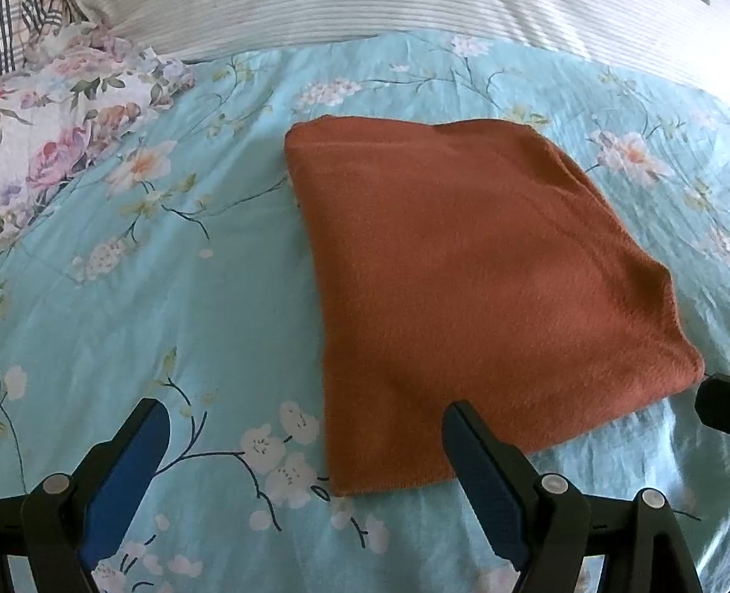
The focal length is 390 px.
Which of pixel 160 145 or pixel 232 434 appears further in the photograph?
pixel 160 145

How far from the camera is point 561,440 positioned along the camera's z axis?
16.7 cm

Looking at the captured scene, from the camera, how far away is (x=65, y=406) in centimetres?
19.4

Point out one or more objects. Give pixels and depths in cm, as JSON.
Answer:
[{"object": "small flowered cloth", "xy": [41, 139], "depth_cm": 33.6}, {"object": "rust-orange cloth", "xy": [476, 308], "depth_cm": 19.5}, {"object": "light blue flowered bedspread", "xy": [137, 352], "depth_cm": 22.2}]

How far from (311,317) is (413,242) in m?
0.077

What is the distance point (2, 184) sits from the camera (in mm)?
299

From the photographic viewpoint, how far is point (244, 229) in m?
0.295

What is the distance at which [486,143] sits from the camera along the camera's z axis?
12.08 inches

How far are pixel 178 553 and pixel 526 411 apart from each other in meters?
0.182

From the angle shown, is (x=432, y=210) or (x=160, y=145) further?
(x=160, y=145)

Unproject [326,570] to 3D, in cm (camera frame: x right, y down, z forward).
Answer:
(-1.3, 12.3, 14.4)

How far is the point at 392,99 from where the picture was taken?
0.415 metres

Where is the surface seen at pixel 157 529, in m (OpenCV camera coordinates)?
(-0.101, 0.120, 0.151)

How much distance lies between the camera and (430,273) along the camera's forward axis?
20.7cm

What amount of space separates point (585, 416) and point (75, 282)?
380mm

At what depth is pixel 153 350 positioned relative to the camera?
0.224 m

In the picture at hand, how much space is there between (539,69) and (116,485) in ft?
2.073
